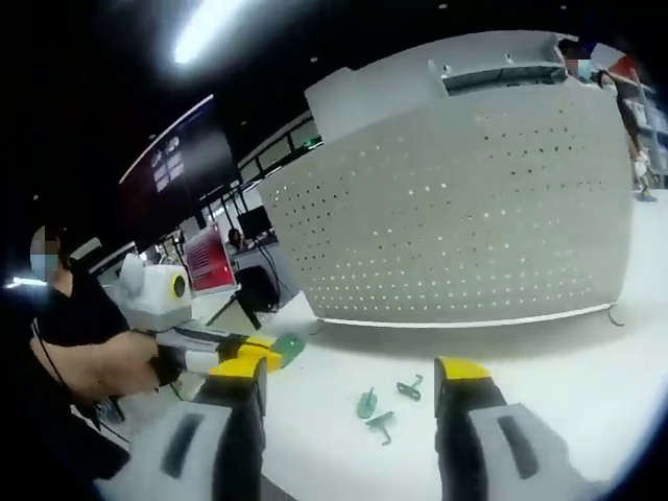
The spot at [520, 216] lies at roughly 9.2 in from the camera.
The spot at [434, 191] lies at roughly 11.2 in from the camera.
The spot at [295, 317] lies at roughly 24.5 in from the camera.
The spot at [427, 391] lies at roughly 10.4 in from the camera.
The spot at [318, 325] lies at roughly 21.5 in from the camera.
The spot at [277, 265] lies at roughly 99.6 in from the camera.
